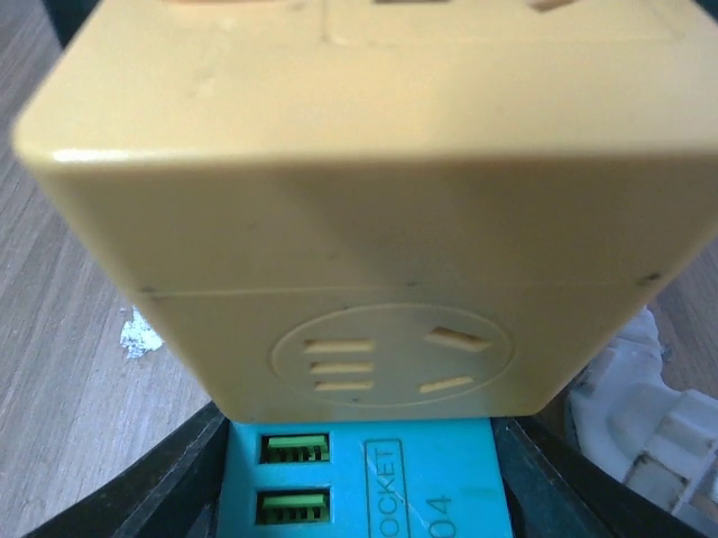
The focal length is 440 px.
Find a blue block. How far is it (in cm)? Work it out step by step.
Pixel: (415, 479)
Endpoints: (224, 478), (500, 478)
Apparent size = 500 − 224 = 276 px
Actual size ≈ 4.8 cm
Distance = focal length × actual size / apparent size = 440 × 4.8 / 276 = 7.7 cm
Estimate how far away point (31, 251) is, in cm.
14.8
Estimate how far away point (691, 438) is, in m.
0.082
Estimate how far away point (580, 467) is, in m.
0.061
